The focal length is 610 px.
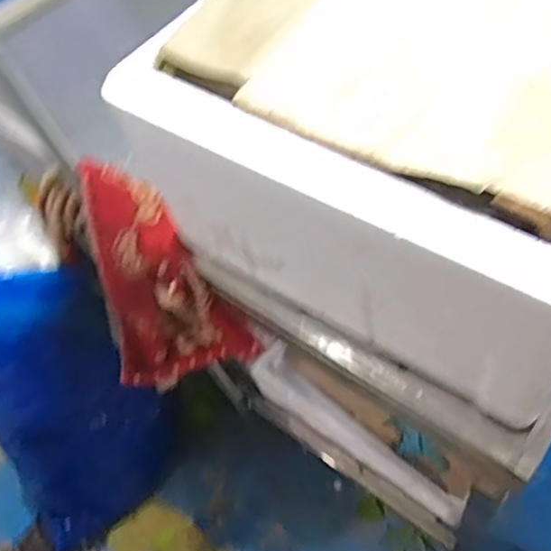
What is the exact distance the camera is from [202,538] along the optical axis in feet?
4.47

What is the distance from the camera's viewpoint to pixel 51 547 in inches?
52.65

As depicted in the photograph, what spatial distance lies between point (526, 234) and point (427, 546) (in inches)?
40.32

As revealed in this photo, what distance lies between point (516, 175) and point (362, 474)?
950 millimetres

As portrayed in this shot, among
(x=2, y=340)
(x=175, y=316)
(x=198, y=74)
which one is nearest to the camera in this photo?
(x=198, y=74)

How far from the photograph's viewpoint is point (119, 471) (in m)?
1.34

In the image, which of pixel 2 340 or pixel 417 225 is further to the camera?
pixel 2 340

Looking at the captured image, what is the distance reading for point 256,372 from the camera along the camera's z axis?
1201mm

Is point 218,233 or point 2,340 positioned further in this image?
point 2,340

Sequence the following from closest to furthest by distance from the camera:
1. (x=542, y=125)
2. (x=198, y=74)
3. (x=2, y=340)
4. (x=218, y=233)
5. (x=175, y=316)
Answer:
(x=542, y=125), (x=198, y=74), (x=218, y=233), (x=175, y=316), (x=2, y=340)

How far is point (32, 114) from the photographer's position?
62.5 centimetres

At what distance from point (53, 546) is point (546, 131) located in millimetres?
1297

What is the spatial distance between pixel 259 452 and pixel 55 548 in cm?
43.8

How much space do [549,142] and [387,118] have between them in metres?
0.12

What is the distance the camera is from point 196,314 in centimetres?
80.3

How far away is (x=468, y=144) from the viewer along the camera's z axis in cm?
40.0

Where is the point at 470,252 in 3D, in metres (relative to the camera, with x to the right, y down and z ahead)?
(0.131, -0.015, 0.396)

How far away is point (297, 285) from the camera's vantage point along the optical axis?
63.0 centimetres

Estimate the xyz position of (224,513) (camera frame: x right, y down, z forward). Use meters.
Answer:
(-0.101, 0.516, 1.382)

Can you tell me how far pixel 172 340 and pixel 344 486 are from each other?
26.44 inches

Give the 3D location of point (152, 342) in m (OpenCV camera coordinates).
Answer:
(-0.155, 0.086, 0.839)

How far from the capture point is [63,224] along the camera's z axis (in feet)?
2.58

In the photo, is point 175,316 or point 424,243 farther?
point 175,316
